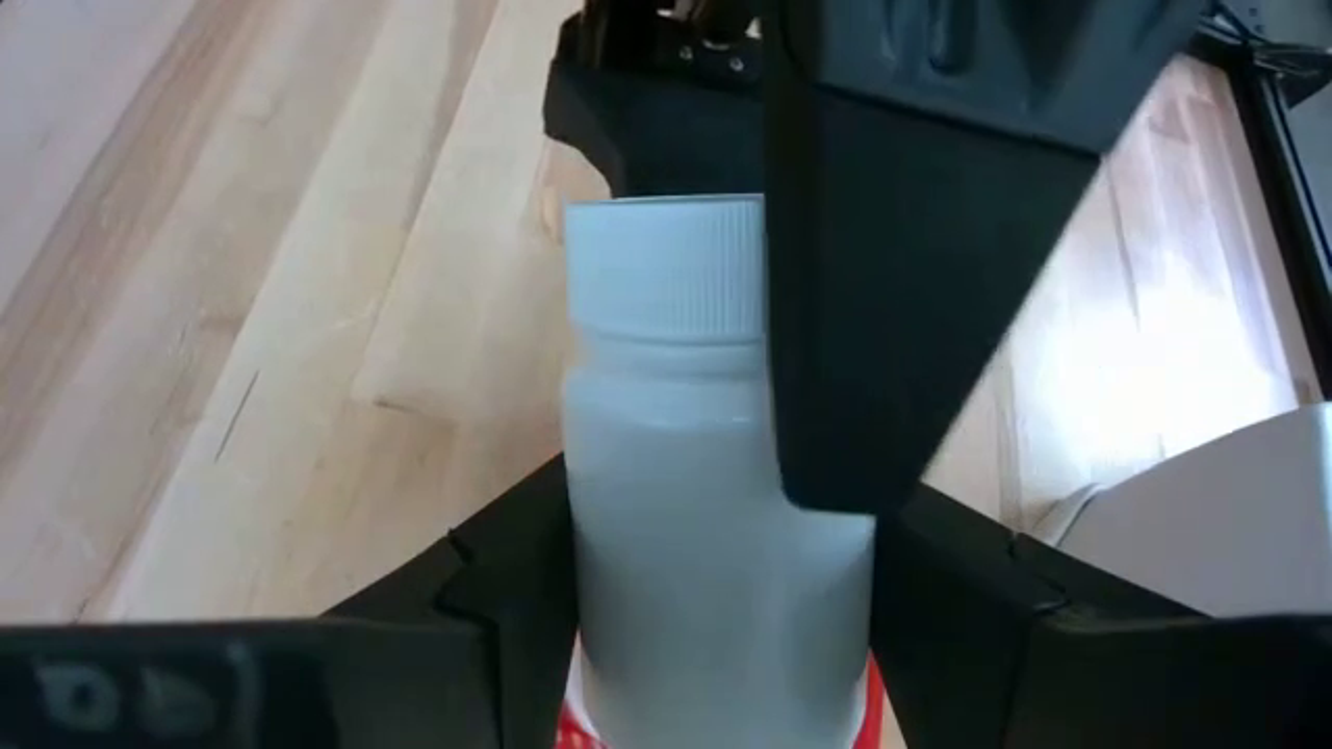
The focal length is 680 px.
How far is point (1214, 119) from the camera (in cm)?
50.5
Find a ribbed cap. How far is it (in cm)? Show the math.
Location: (662, 252)
Edges: (663, 198), (663, 340)
Apparent size = 340 − 198 = 142 px
True size ≈ 1.6 cm
Depth = focal length × true size / apparent size = 680 × 1.6 / 142 = 7.7 cm
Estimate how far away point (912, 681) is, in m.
0.08
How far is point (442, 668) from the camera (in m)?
0.05
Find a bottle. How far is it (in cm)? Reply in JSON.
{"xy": [723, 575], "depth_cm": 8.2}
